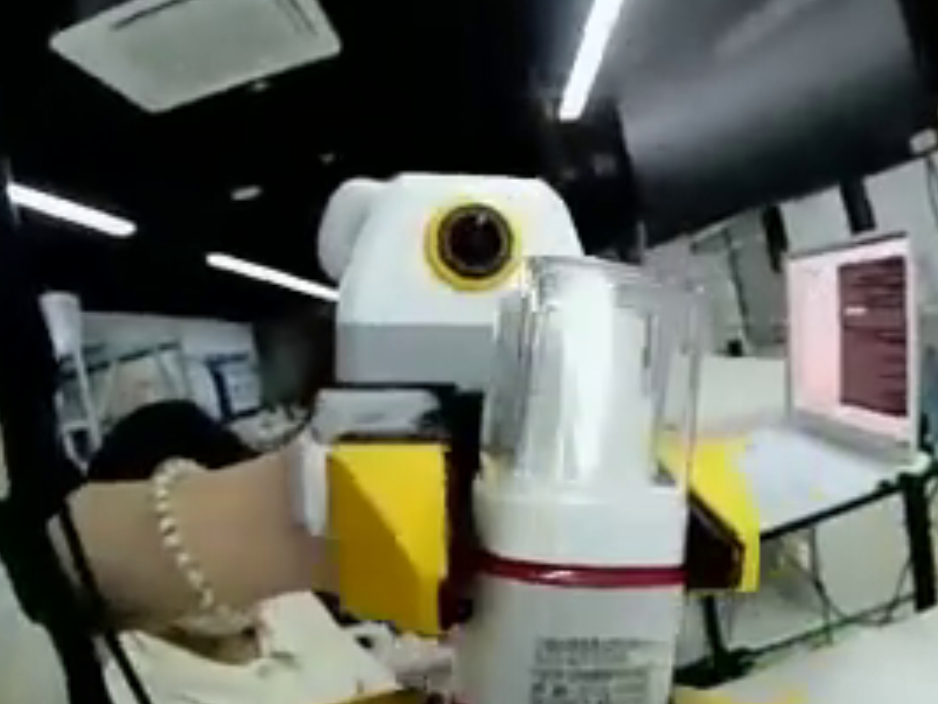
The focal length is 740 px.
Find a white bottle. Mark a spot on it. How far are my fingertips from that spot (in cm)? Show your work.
Where the fingertips would meet: at (614, 672), depth ≈ 12.8 cm
White bottle: at (589, 394), depth ≈ 9.4 cm
Ahead = object depth - fingertip depth = 9.4 - 12.8 = -3.4 cm
Right of the fingertips ≈ -0.7 cm
Down from the fingertips ≈ -5.2 cm
Total distance = sqrt(ahead^2 + right^2 + down^2) = sqrt((-3.4)^2 + (-0.7)^2 + (-5.2)^2) = 6.3 cm
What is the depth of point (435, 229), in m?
0.207
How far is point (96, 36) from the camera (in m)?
2.186
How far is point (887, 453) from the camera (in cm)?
74.9
